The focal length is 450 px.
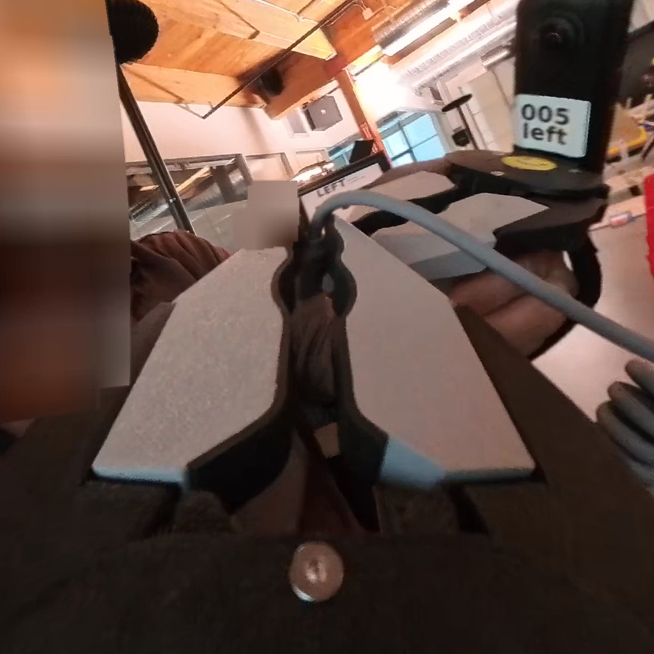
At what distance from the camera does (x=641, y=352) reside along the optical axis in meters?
0.14

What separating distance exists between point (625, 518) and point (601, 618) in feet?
0.06

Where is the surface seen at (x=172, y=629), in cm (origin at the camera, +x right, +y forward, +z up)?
(-1.6, 5.0, -2.9)

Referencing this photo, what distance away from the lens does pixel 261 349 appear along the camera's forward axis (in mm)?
85

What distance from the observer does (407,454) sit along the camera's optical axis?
0.231ft

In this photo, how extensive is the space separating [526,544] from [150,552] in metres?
0.04

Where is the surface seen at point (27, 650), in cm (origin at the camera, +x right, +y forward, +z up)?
(-2.9, 4.8, -3.1)

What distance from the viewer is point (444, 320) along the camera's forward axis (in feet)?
0.30

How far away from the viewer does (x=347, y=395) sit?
3.07 inches

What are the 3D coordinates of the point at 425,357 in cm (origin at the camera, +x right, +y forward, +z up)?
(1.8, 8.5, -0.5)

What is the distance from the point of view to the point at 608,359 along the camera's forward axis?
1.303 feet

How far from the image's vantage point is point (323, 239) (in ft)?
0.43

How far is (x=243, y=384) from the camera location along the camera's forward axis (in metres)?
0.08

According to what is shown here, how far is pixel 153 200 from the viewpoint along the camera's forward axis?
4.34 meters
